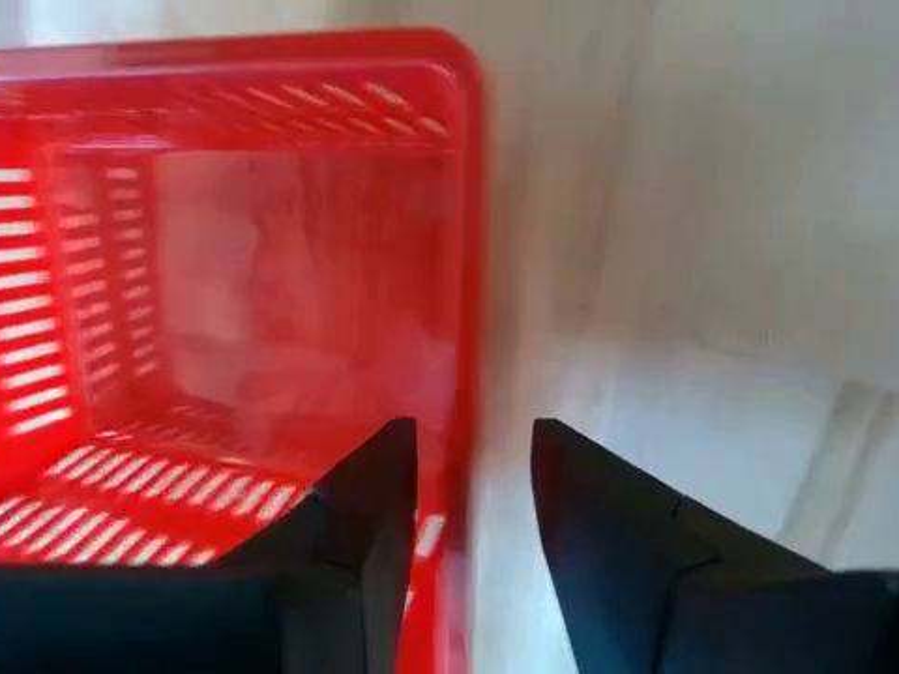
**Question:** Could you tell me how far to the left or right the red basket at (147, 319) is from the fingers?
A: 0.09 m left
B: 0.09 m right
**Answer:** A

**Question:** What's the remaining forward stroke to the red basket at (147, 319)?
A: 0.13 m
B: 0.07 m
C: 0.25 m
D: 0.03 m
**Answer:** B

